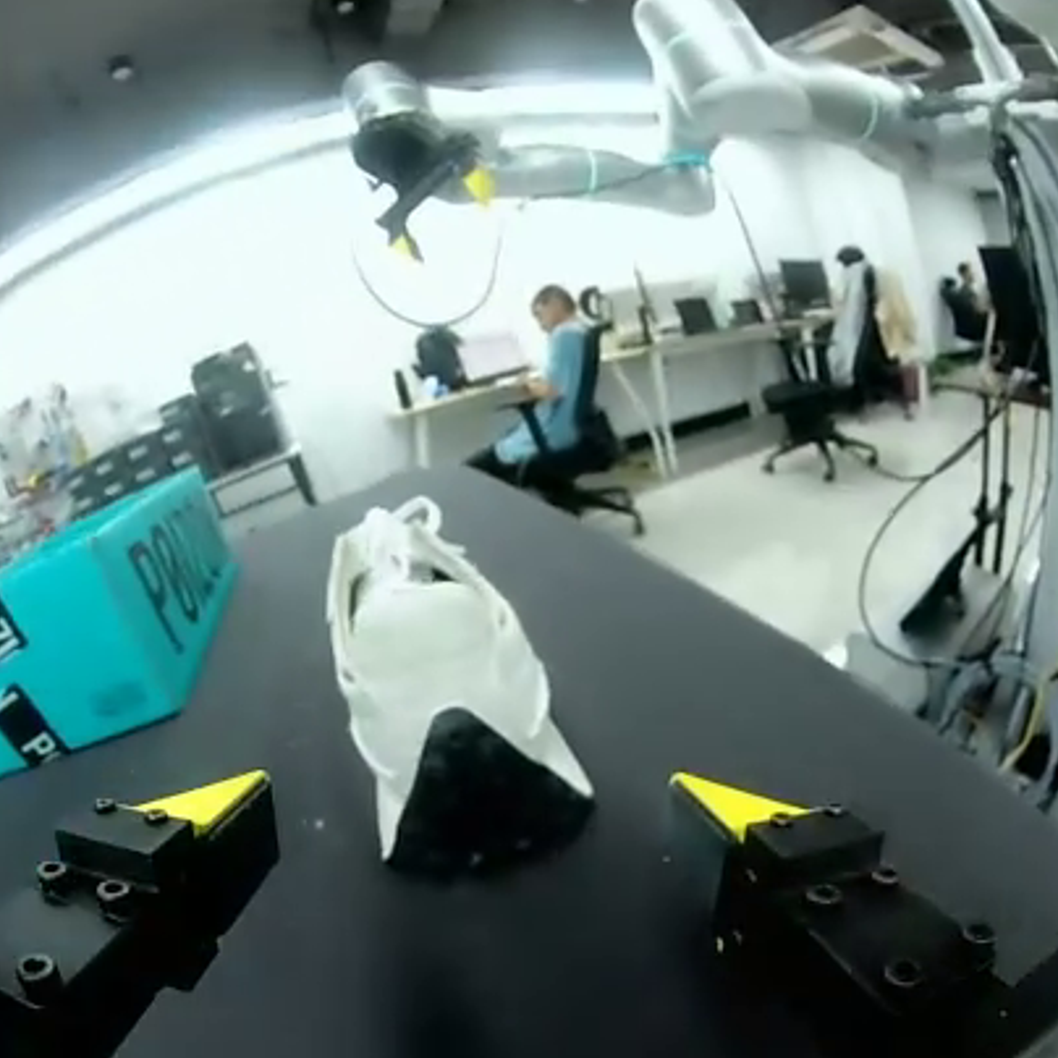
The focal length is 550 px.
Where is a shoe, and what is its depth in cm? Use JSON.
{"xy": [436, 690], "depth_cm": 18.0}
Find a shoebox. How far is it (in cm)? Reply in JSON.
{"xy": [85, 640], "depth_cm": 34.4}
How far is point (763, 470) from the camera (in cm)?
274.6
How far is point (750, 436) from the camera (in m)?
3.396
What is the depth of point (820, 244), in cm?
348.4
